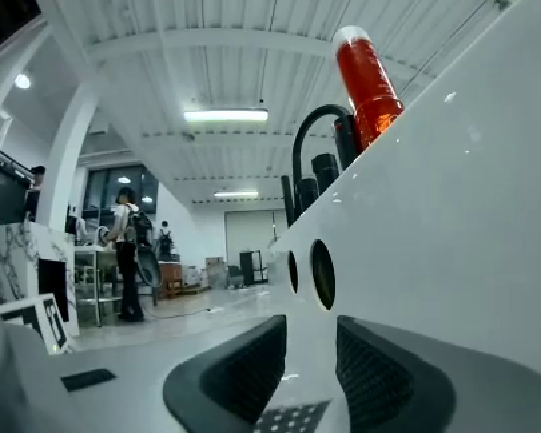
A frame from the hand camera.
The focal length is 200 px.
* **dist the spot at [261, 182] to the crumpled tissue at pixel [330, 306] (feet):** No crumpled tissue in view.
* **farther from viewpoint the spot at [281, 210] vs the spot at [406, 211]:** spot at [281, 210]
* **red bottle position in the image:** [365, 90]
